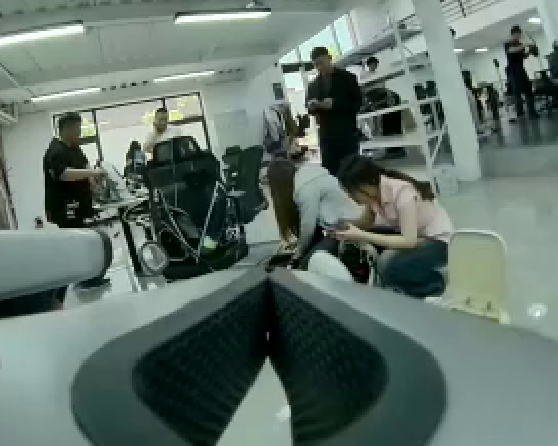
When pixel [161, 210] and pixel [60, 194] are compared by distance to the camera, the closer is pixel [161, 210].
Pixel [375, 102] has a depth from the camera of 3.5 metres.
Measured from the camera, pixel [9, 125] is 4.1 metres away.
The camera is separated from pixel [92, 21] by 2.4 metres.
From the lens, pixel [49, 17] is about 2.2 metres away.
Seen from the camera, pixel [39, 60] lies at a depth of 3.2 metres.
